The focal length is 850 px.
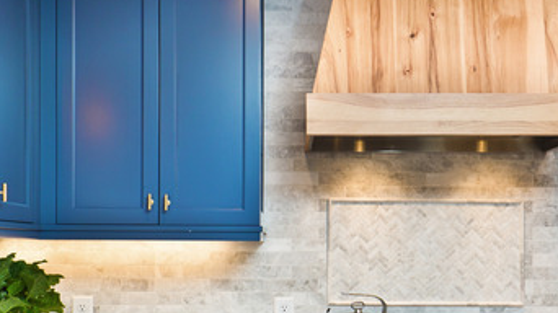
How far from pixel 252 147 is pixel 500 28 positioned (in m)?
0.96

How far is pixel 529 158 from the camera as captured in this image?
334 centimetres

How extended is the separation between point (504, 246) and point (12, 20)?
1.99 m

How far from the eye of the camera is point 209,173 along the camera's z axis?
2990mm

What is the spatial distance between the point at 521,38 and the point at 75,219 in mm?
1676

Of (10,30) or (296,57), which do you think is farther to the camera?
(296,57)

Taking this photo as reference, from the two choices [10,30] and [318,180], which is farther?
[318,180]

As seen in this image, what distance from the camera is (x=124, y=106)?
3.01 metres

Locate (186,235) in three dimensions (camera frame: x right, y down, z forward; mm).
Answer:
(-321, 279, 2991)

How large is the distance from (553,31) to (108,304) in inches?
76.6

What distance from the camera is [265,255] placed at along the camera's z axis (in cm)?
331

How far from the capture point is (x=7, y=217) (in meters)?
2.67

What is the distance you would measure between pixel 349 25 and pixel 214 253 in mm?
1037

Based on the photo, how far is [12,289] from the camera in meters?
2.70

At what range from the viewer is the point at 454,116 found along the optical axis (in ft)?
8.99

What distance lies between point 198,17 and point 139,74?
0.29 meters

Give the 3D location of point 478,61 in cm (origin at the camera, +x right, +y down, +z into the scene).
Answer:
(70, -33, 292)

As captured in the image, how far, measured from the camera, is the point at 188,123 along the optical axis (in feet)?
9.85

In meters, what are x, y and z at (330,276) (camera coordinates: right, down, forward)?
(0.20, 0.47, 3.29)

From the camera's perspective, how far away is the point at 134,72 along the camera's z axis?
119 inches
